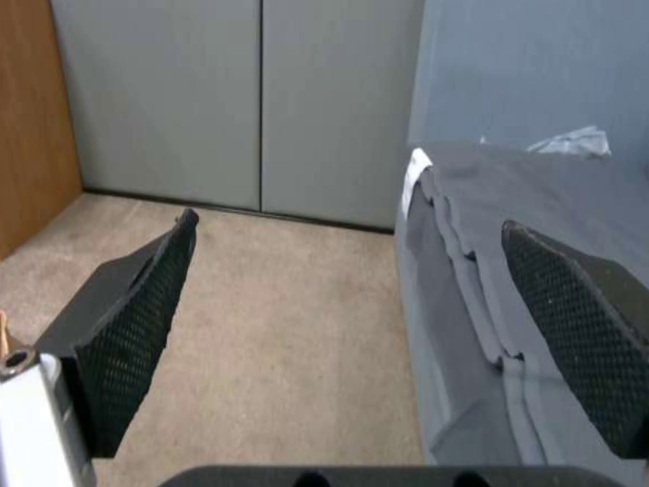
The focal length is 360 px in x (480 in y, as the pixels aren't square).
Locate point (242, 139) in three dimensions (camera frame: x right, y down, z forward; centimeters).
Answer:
(-22.3, -21.1, 97.5)

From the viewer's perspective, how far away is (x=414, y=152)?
1.985 feet

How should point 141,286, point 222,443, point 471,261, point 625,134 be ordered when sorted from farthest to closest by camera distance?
point 625,134
point 222,443
point 471,261
point 141,286

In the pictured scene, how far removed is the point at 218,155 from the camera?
1.00 metres

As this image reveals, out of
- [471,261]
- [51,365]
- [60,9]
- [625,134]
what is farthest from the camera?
[60,9]

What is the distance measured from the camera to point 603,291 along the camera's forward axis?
0.270 feet

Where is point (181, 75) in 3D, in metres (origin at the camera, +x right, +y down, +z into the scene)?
(-0.374, -0.329, 0.929)

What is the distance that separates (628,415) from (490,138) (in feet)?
2.40

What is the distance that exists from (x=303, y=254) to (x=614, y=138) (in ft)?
2.25

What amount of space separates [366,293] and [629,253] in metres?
0.50

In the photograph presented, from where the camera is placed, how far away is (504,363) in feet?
0.83

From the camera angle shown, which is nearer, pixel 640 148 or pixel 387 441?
pixel 387 441

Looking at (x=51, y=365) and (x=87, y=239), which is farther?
(x=87, y=239)

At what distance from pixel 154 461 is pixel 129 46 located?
783mm

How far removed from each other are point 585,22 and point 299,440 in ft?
2.46

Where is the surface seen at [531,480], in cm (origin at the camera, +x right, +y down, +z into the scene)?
(2.8, 2.4, 4.8)

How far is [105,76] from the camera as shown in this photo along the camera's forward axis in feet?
3.11

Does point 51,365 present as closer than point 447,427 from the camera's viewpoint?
Yes

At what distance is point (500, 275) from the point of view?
1.067 ft

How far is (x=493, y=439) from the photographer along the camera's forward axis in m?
0.24

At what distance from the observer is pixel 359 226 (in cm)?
103.3

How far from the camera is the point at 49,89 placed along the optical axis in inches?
35.59

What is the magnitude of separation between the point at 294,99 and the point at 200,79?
0.815 feet
